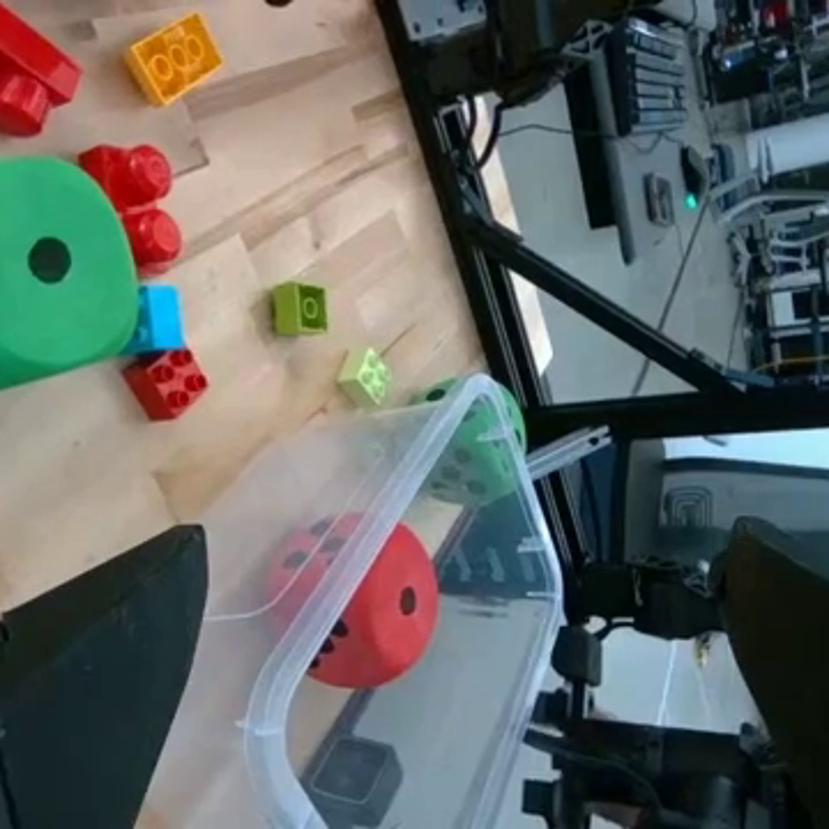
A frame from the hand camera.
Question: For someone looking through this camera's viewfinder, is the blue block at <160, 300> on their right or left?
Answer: left

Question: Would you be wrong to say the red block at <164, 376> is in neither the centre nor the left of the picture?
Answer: yes

